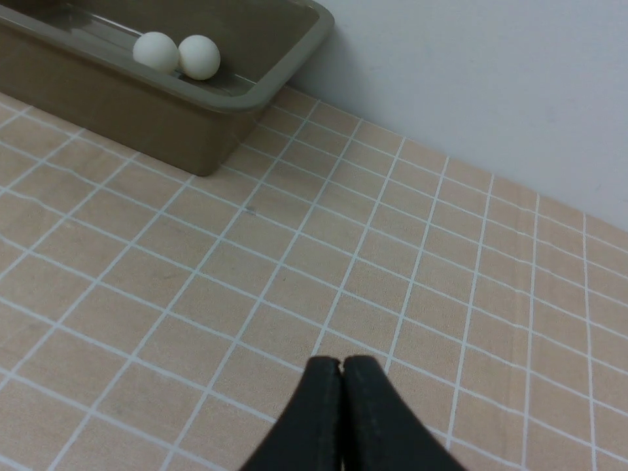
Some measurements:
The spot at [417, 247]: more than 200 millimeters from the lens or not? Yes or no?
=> Yes.
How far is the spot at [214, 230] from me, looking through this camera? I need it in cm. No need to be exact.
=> 44 centimeters.
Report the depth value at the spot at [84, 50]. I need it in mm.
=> 404 millimeters.
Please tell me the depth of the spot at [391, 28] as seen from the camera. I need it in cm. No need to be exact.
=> 56 centimeters.
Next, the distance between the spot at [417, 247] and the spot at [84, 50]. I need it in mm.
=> 289 millimeters.
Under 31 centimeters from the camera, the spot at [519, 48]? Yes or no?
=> No.
